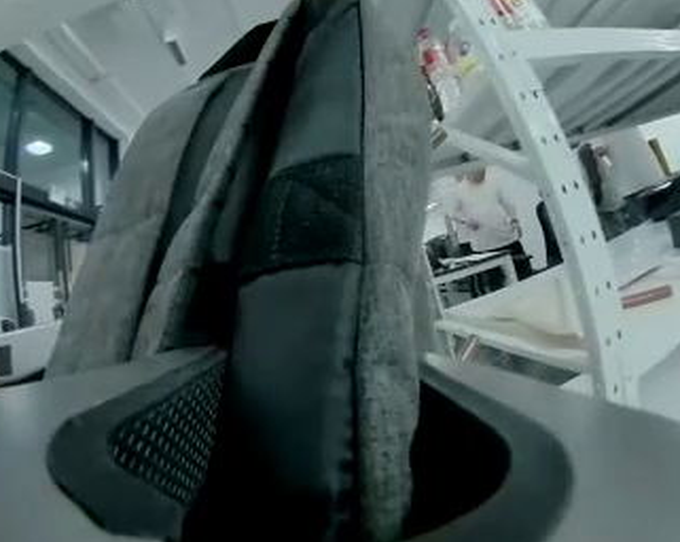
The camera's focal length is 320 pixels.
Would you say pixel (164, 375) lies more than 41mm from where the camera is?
yes
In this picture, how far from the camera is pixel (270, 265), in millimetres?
100mm
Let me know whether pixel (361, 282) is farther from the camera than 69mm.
yes
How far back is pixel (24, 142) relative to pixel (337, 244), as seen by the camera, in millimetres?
2627mm
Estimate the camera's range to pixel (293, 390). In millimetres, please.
93mm
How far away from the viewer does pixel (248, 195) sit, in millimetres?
110mm
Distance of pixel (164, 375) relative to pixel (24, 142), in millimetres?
4950mm
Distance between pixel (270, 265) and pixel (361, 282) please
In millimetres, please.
29mm
